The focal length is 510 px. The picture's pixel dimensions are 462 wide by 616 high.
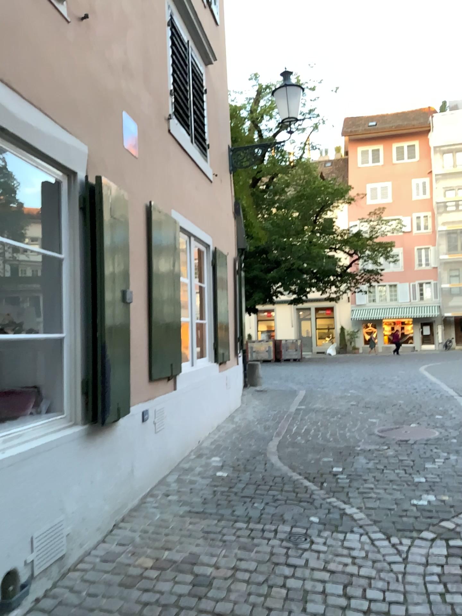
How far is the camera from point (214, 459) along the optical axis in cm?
467

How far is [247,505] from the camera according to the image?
142 inches

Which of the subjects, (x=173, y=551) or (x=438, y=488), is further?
(x=438, y=488)

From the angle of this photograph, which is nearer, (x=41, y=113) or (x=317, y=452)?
(x=41, y=113)

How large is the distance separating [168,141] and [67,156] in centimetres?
219

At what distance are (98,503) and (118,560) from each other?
15.4 inches

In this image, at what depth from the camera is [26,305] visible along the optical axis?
3.15 metres

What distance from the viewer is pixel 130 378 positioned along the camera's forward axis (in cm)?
347

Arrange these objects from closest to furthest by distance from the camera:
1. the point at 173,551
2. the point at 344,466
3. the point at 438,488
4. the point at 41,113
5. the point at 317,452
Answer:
the point at 41,113, the point at 173,551, the point at 438,488, the point at 344,466, the point at 317,452

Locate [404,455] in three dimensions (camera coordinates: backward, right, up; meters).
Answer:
(-4.78, 1.62, -1.43)

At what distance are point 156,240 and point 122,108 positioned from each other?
3.51 ft

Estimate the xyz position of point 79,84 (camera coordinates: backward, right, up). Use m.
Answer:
(-3.14, -0.92, 1.33)

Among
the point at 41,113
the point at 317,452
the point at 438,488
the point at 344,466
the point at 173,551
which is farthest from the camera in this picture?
the point at 317,452

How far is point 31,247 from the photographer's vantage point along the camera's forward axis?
3137mm

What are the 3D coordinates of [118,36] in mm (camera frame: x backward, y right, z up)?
(-3785, -827, 1956)

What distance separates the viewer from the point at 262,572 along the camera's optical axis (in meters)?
2.69

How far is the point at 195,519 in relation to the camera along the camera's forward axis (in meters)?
3.36

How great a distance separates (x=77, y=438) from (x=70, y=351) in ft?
1.69

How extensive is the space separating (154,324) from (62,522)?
1.79 metres

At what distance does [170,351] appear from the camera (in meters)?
4.54

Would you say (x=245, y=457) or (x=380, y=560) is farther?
(x=245, y=457)

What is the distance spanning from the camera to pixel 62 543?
2688 millimetres

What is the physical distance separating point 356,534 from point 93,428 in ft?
5.67
